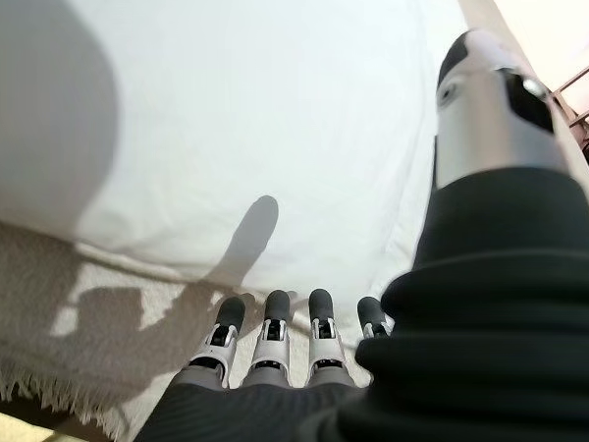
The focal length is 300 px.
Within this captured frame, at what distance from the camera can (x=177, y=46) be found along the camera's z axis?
7.39 inches

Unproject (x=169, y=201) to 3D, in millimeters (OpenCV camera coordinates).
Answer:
(-75, -11, 181)

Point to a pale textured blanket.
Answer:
(94,330)

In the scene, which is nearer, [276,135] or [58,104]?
[58,104]

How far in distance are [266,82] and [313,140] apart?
2.09 inches

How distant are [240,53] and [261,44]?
0.061ft

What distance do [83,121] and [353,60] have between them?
211 mm

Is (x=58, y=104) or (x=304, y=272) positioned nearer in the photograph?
(x=58, y=104)

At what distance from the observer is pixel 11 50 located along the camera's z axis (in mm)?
143

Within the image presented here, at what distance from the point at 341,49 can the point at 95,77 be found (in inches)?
7.34

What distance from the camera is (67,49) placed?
14.7 centimetres

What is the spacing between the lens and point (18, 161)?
0.511 ft

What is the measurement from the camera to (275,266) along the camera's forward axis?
0.205 meters

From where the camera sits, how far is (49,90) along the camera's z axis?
0.146 m

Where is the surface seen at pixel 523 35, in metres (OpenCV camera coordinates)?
(1.954, -1.578, 2.579)

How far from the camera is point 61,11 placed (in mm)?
148

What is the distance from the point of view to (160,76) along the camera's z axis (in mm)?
183

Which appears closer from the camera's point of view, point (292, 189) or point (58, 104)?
point (58, 104)
